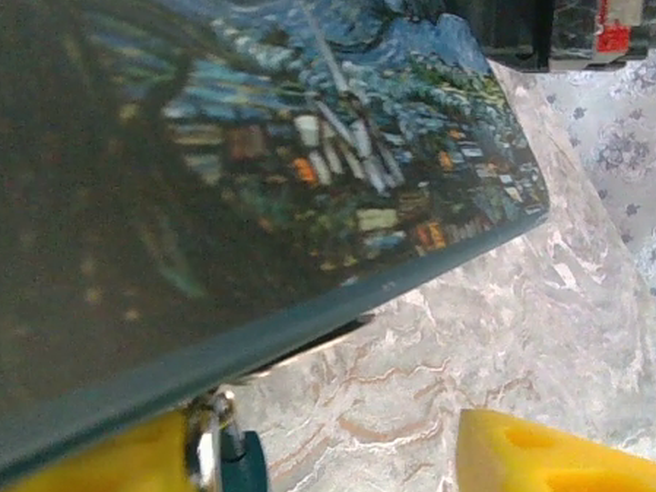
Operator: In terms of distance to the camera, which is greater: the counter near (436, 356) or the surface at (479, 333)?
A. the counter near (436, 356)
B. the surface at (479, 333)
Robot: B
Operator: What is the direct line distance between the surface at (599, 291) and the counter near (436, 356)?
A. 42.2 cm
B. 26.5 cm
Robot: B
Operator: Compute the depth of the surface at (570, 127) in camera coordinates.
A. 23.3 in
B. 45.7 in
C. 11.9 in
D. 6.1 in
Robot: A
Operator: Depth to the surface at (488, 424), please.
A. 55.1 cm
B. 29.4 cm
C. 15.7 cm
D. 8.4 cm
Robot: D
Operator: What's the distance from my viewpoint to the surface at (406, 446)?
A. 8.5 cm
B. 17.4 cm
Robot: B
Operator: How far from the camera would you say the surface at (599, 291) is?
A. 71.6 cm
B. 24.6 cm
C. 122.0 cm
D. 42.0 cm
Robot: D
